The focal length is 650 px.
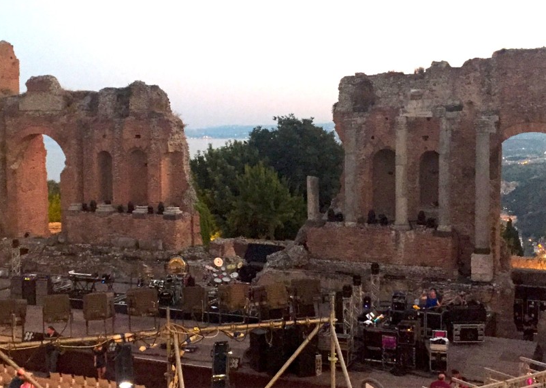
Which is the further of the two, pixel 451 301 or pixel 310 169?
pixel 310 169

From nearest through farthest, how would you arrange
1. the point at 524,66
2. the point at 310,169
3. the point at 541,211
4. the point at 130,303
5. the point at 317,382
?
1. the point at 317,382
2. the point at 130,303
3. the point at 524,66
4. the point at 310,169
5. the point at 541,211

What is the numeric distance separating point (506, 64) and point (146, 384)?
13627mm

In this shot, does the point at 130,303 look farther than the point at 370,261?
No

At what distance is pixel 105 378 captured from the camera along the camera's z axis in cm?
1502

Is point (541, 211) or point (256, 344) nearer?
point (256, 344)

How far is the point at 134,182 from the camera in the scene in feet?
82.8

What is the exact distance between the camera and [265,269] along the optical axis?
21.0 meters

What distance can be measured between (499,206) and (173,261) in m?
10.6

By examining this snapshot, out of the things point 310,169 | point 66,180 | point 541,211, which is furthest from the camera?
point 541,211

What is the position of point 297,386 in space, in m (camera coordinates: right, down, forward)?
(0.50, 4.04, 13.85)

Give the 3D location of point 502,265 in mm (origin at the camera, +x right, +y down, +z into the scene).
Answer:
(7180, 2248, 20891)

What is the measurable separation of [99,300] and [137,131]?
979cm

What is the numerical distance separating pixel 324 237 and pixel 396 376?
7441mm

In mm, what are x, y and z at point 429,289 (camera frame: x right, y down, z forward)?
(4380, 2682, 18628)

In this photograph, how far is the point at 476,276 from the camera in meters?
19.2

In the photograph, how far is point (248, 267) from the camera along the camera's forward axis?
885 inches

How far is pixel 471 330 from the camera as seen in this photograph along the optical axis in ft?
53.1

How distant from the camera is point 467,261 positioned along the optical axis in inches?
804

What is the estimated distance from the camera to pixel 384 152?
22.3 metres

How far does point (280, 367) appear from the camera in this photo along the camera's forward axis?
46.2 feet

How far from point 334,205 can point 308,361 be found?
9.03 meters

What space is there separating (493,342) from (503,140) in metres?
6.68
